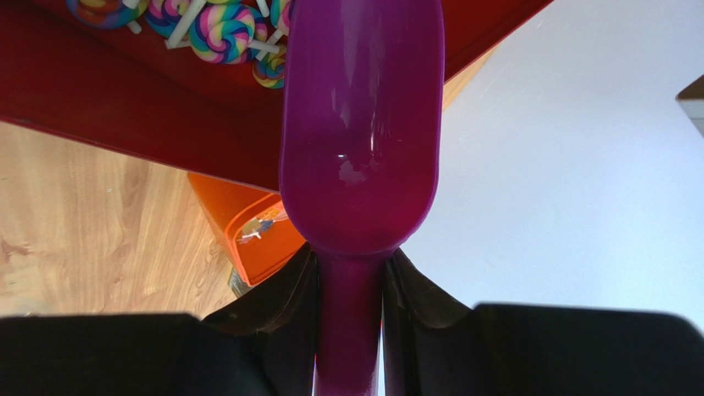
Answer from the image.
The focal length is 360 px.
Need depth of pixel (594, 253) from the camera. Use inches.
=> Its depth is about 18.4 in.
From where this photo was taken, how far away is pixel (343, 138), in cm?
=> Estimated at 11.8 cm.
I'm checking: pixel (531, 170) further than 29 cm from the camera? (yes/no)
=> yes
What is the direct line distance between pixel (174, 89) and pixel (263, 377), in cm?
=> Best guess: 16.1 cm.
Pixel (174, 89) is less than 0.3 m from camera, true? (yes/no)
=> yes
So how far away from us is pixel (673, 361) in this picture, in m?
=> 0.030 m, roughly.
